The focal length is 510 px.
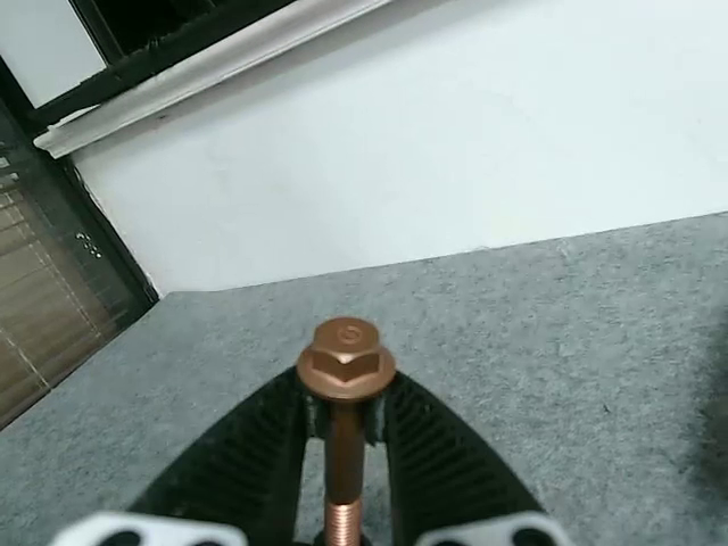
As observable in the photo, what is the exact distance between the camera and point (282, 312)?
57.8 centimetres

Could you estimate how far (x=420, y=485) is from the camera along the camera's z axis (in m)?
0.087

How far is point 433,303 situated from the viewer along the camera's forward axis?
463 millimetres

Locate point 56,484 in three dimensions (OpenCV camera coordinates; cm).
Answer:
(-28.0, 18.4, 44.9)

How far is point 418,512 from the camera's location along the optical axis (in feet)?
0.266

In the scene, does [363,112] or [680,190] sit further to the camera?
[363,112]

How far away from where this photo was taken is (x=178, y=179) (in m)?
0.634

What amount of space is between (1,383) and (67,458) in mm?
255

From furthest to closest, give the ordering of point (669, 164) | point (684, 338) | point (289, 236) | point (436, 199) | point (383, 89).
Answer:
point (289, 236), point (436, 199), point (383, 89), point (669, 164), point (684, 338)

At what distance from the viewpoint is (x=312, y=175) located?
550 mm

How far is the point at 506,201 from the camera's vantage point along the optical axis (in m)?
0.478

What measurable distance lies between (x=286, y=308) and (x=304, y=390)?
48.1 centimetres

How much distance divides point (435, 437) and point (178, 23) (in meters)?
0.549

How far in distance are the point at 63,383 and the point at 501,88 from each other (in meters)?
0.623

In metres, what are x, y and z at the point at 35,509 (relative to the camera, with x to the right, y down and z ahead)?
(-0.286, 0.198, 0.429)

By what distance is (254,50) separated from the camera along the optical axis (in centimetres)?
46.2

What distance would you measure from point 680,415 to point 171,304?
26.36 inches

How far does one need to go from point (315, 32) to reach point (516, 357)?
30.8cm

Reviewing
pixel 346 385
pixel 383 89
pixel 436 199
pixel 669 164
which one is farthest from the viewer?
pixel 436 199

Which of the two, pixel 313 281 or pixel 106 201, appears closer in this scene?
pixel 313 281

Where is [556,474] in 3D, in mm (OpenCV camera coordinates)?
(93, 104, 265)

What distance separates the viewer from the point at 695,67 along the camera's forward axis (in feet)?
1.199
